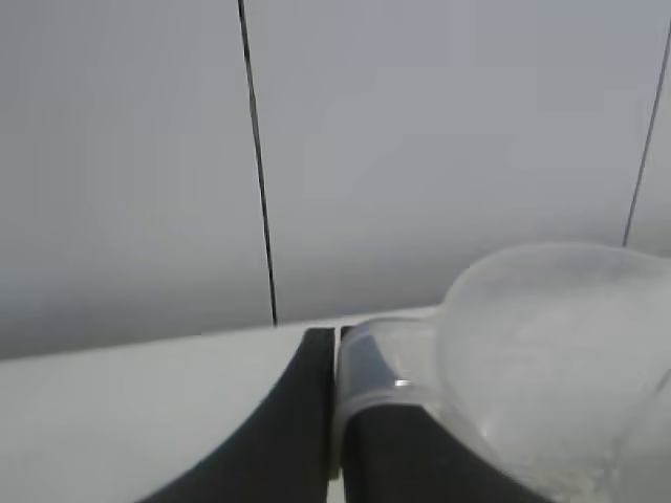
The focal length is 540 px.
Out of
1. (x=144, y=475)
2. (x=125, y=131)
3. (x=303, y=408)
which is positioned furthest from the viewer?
(x=125, y=131)

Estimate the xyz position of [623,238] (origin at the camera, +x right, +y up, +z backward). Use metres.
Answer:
(0.310, -0.001, -0.601)

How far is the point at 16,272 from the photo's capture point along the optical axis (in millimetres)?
490

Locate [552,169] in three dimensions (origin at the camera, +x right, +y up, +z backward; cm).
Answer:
(20.9, 6.8, -54.3)

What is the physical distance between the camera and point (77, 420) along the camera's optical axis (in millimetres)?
371

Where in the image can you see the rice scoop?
[545, 378]

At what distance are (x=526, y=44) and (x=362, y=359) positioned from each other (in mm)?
452

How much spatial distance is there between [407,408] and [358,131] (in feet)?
1.372

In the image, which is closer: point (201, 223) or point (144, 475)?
point (144, 475)

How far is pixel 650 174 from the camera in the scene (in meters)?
0.569

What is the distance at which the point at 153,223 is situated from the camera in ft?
1.610

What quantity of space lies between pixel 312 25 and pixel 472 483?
425 mm

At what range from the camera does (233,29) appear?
1.402 feet

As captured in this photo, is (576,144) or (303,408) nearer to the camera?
(303,408)

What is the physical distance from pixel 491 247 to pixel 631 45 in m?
0.227

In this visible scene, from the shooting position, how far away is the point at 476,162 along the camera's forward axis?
0.523 metres

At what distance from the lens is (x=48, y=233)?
0.478 metres

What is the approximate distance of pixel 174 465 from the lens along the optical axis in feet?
1.094
